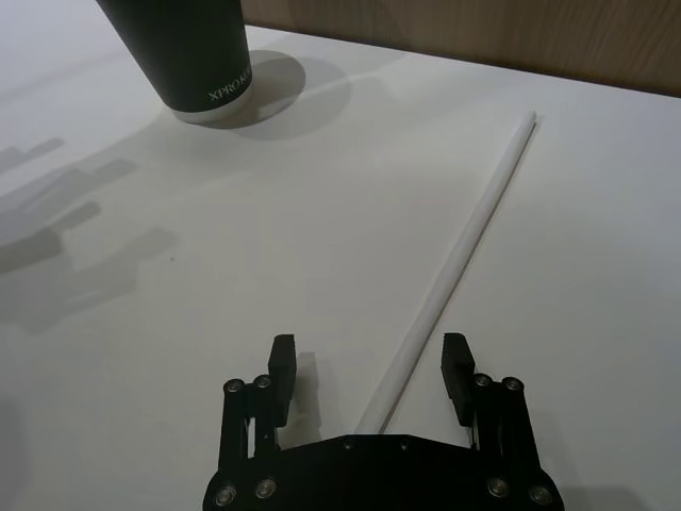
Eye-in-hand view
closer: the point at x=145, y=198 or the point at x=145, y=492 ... the point at x=145, y=492
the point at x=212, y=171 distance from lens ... 26.0 centimeters
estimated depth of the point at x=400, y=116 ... 27.3 centimeters
